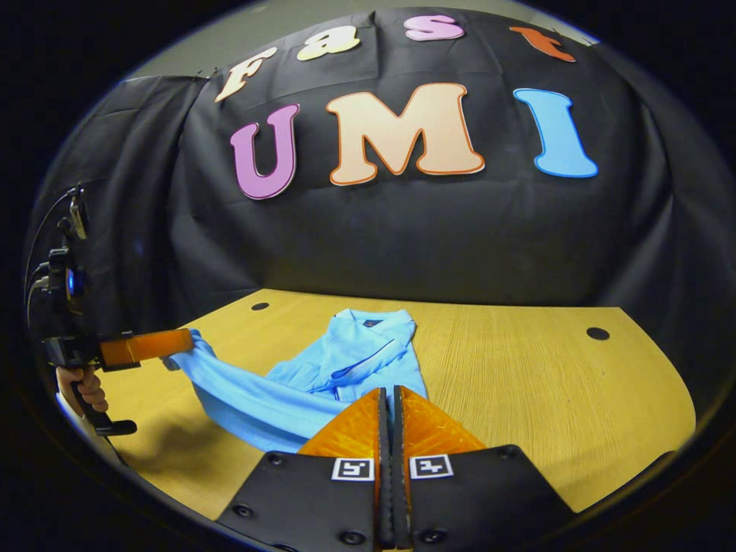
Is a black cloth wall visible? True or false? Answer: true
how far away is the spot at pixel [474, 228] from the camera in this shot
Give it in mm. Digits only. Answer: 496
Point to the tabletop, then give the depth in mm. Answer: [527, 383], 259 millimeters
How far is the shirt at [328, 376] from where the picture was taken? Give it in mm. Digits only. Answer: 322
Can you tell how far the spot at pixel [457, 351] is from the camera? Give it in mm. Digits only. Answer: 379
